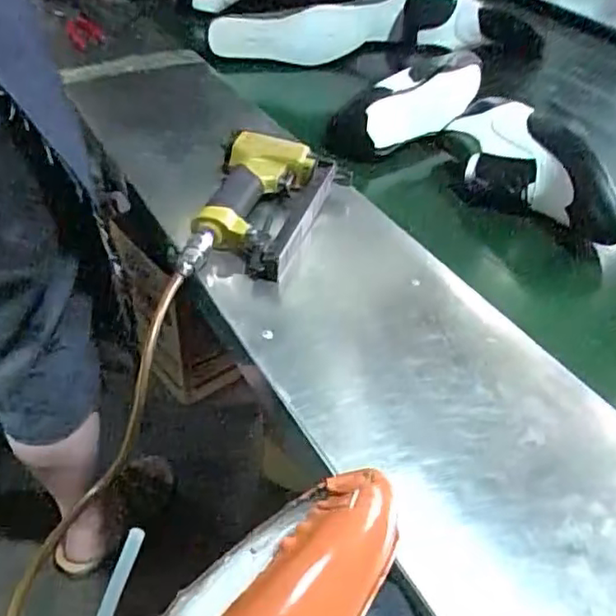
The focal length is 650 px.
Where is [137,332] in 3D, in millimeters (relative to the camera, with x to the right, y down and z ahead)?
(-230, 33, 872)

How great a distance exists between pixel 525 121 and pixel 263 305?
1.381 ft

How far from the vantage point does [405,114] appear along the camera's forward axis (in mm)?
892

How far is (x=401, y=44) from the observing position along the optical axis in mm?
1173

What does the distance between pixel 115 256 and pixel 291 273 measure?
28.2cm

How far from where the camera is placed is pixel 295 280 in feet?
1.996

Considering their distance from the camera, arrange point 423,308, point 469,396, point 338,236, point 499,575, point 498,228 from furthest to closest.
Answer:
point 498,228 > point 338,236 > point 423,308 > point 469,396 > point 499,575

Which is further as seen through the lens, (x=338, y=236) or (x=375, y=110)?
(x=375, y=110)

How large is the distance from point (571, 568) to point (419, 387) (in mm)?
166

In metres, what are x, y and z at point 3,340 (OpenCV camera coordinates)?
(-0.381, 0.041, 0.812)

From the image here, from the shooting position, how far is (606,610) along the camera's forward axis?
38.3 centimetres

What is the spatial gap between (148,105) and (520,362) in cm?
78.6

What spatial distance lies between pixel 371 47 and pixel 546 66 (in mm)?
308

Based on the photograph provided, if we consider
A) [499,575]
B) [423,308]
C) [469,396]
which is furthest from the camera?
[423,308]

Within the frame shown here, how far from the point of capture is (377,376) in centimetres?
51.7

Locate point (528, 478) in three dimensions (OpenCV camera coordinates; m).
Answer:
(0.151, 0.117, 0.444)

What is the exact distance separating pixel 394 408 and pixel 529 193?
0.390m

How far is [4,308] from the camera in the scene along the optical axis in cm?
79.4

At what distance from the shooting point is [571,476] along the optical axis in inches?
17.66

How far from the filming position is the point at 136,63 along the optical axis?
3.394ft

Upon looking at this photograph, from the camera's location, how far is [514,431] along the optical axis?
473 millimetres
